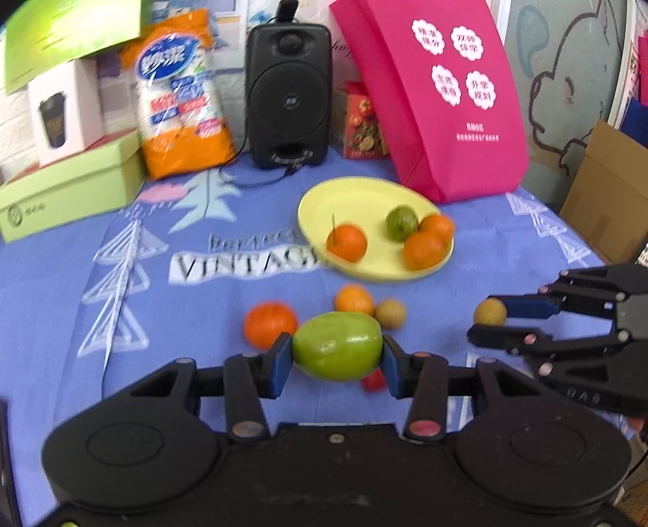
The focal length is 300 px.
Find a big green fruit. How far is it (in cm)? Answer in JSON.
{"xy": [336, 345], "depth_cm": 13.2}
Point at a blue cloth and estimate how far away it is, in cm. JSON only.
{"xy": [162, 308], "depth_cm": 23.6}
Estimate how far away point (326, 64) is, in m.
0.36
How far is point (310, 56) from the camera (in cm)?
35.0
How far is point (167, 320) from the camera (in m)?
0.23
